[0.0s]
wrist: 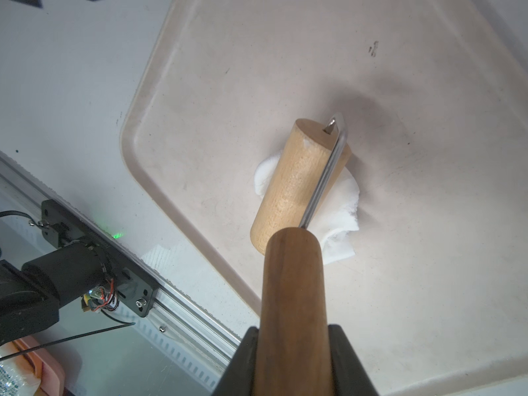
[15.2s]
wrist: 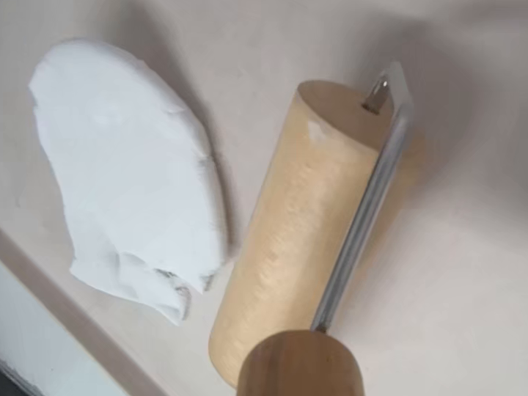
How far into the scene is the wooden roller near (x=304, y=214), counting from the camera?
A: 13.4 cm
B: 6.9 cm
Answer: A: 13.4 cm
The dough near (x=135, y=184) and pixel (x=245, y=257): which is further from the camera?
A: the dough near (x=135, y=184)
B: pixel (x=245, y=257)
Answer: A: the dough near (x=135, y=184)
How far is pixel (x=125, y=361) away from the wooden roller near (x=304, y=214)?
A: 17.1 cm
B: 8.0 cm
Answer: A: 17.1 cm
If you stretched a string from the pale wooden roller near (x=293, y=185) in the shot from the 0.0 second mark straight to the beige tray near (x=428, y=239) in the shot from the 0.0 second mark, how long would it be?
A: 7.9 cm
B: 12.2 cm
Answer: B: 12.2 cm
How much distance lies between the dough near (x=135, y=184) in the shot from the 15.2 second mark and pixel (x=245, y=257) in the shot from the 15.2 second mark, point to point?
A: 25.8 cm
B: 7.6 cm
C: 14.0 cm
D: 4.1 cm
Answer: B: 7.6 cm
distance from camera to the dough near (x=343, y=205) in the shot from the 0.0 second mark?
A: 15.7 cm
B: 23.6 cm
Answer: A: 15.7 cm
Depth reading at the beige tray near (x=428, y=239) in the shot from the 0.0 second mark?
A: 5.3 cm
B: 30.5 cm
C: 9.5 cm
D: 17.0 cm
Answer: D: 17.0 cm
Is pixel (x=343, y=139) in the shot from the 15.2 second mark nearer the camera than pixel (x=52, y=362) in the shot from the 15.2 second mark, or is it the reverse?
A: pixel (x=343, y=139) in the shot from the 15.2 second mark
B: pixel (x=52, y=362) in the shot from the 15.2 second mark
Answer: A: pixel (x=343, y=139) in the shot from the 15.2 second mark
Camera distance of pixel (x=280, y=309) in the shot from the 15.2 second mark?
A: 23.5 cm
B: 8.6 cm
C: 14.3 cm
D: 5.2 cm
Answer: C: 14.3 cm
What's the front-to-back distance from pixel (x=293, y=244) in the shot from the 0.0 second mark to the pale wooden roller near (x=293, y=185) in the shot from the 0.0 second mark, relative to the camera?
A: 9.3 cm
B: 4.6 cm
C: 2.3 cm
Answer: B: 4.6 cm
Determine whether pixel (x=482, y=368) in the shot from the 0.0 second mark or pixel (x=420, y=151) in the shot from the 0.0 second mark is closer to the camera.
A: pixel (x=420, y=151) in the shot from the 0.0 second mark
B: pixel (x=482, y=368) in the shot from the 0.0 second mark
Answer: A: pixel (x=420, y=151) in the shot from the 0.0 second mark
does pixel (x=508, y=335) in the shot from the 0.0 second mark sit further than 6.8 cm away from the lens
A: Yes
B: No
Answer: A: Yes
